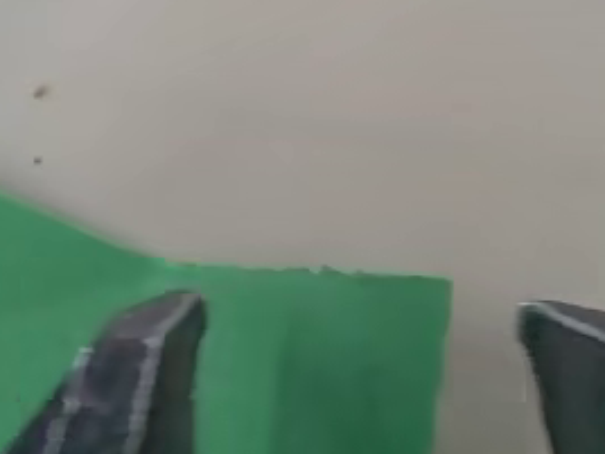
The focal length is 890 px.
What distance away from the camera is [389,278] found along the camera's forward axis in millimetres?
140

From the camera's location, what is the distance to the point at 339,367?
0.410 feet

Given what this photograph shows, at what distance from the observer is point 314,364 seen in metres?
0.12

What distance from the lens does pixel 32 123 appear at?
21.2 cm

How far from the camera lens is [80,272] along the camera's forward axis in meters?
0.17

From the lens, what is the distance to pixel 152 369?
2.94 inches

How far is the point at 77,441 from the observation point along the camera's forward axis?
0.07 meters

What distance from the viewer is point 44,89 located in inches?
8.61

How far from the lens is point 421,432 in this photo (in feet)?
0.42
